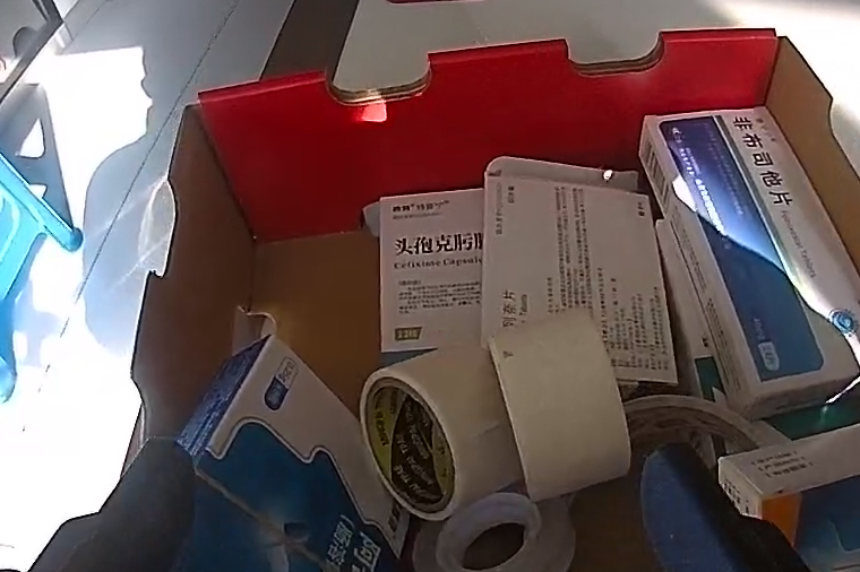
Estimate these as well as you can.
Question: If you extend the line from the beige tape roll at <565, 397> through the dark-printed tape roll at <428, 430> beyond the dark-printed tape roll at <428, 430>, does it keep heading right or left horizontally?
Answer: left

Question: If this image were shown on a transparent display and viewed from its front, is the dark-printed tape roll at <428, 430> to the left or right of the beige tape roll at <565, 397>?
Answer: left

